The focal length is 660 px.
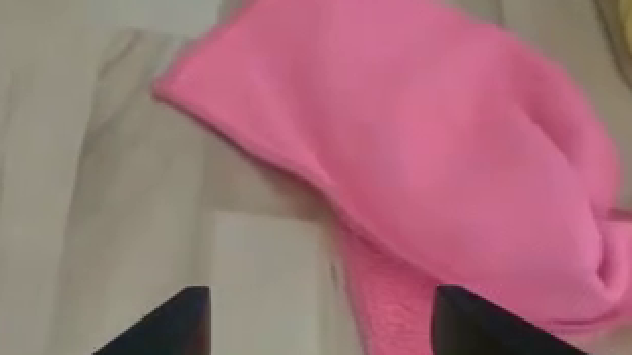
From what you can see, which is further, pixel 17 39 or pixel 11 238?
pixel 17 39

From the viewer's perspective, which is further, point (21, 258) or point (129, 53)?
point (129, 53)

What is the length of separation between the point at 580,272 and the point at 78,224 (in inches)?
6.80

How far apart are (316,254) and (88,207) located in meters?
0.08

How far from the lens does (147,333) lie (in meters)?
0.08

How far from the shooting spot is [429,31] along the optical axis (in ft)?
0.93

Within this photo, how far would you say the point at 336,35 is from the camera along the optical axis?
0.899 feet

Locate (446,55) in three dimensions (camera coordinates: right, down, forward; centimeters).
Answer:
(5.2, -5.0, 27.7)

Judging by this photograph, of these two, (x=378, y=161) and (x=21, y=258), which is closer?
(x=21, y=258)

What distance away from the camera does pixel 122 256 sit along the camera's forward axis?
0.22 meters

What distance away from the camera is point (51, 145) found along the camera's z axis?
237 millimetres

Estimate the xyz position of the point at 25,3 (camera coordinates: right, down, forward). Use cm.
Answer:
(-11.8, -7.1, 26.3)

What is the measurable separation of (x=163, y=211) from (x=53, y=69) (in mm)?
74

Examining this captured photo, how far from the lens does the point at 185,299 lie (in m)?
0.10

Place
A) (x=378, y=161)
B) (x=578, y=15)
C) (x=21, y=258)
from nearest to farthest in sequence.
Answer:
(x=21, y=258) < (x=378, y=161) < (x=578, y=15)

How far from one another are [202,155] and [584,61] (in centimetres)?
19.8

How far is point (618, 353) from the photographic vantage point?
260 mm

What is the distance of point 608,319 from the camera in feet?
0.77

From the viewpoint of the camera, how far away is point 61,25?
10.36 inches

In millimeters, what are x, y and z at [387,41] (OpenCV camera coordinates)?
(28, -56, 276)

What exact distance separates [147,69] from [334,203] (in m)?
0.09

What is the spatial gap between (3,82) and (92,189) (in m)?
0.06

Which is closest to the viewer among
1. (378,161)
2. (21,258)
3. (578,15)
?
(21,258)
